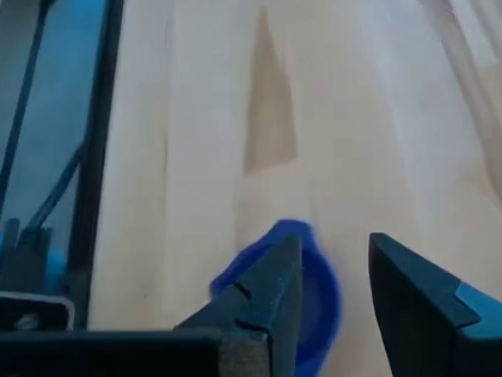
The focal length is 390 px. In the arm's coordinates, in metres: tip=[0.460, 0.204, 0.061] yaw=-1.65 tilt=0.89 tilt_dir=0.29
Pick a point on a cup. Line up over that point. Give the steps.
Cup: pixel (320, 304)
Spot straight below the gripper: (388, 289)
Gap right in the image: about -0.023 m
Gap up in the image: about -0.008 m
Image right, in the arm's axes = (cos(yaw), sin(yaw)) = (cos(-1.65), sin(-1.65)) = (-0.079, -0.997)
Image up, in the arm's axes = (-sin(yaw), cos(yaw)) = (0.997, -0.079)
Move = gap right * image right + gap up * image up = -0.023 * (-0.079, -0.997) + (-0.008) * (0.997, -0.079) = (-0.006, 0.024) m
New position = tip + move = (0.460, 0.204) + (-0.006, 0.024) = (0.454, 0.228) m
Distance to move = sqrt((-0.006)^2 + 0.024^2) = 0.025 m
Lined up before the move (within 0.02 m)? 0.025 >= 0.02, so no
